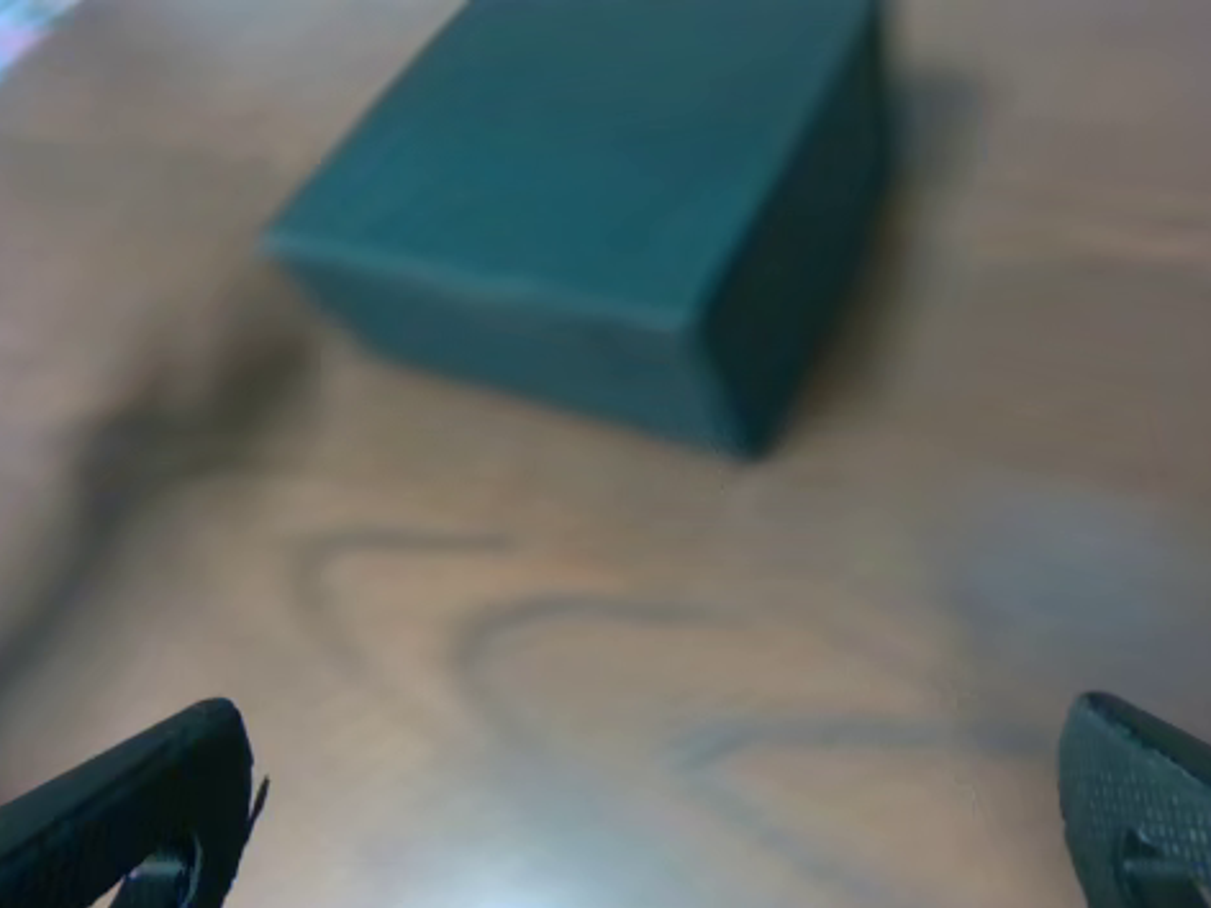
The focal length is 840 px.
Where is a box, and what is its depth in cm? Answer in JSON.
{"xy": [578, 227], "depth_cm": 27.5}
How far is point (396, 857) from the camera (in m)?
0.277
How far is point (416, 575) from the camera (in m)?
0.334
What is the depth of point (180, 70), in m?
0.659
